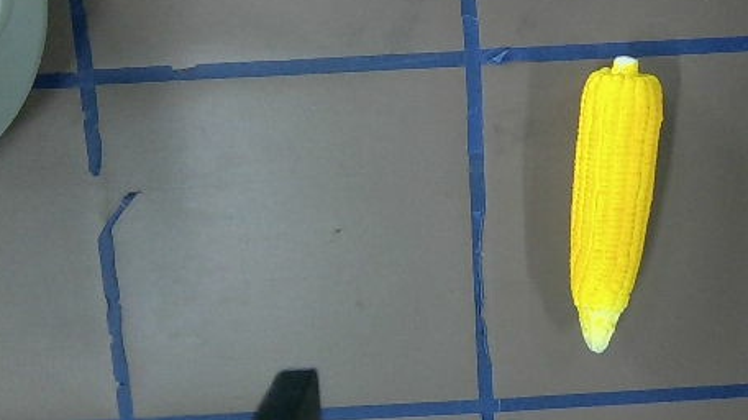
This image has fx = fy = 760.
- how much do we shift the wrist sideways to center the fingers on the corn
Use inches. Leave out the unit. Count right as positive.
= 2.5
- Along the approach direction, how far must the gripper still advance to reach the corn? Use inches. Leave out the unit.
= 11.7
